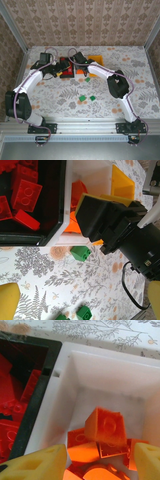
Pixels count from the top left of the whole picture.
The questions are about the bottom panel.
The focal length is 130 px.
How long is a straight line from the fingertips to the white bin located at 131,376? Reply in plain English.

Roughly 8.3 cm.

